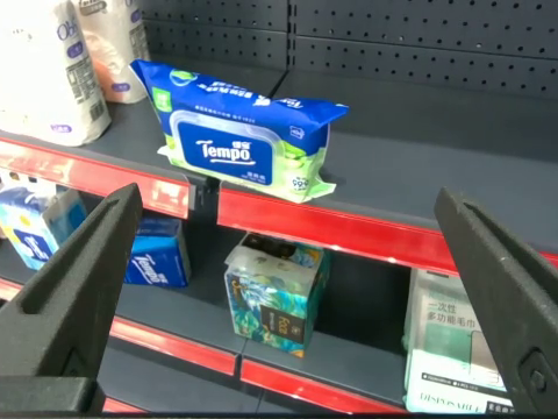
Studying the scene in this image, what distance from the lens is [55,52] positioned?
399 millimetres

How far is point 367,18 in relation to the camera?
550 millimetres

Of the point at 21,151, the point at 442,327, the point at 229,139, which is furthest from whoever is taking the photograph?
the point at 442,327

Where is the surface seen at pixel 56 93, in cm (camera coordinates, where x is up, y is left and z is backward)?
(13.2, 25.5, -42.6)

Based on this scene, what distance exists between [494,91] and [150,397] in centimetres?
91.2

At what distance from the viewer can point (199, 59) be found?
67.9 cm

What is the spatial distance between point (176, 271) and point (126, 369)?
31.1cm

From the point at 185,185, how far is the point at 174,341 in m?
0.46

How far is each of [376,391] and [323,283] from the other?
204mm

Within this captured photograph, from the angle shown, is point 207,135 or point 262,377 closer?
point 207,135

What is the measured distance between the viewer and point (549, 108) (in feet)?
1.70

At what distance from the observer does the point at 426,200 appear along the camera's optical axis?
39.4 centimetres

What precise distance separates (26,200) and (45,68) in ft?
1.38

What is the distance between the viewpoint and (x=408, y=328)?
687 millimetres

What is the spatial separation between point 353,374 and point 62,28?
0.67 meters

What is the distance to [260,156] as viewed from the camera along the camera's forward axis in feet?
1.24

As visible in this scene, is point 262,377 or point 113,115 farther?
point 262,377

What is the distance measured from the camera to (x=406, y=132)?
0.48 metres

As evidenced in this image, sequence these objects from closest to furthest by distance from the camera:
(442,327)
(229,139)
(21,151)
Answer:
(229,139)
(21,151)
(442,327)

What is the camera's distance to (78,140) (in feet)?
1.52

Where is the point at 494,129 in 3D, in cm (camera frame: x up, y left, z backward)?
(9.8, -26.6, -48.6)

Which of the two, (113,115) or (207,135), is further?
(113,115)

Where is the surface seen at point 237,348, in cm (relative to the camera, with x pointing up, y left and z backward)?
(-27.0, 8.2, -73.8)
